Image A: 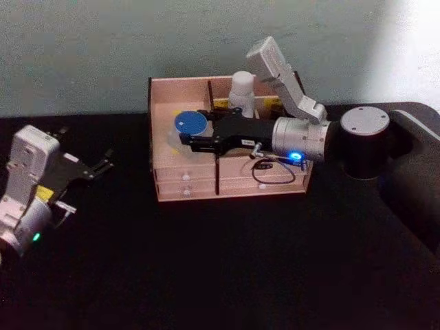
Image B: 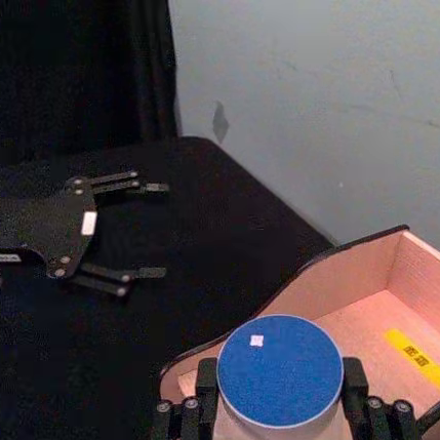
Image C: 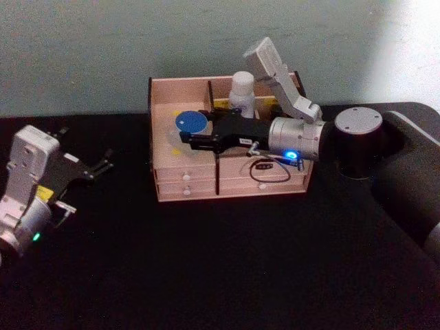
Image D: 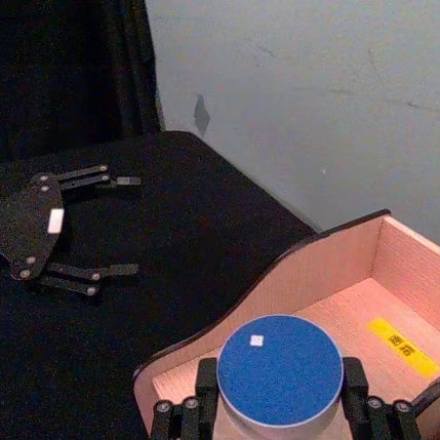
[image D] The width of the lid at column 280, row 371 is 0.046 metres.
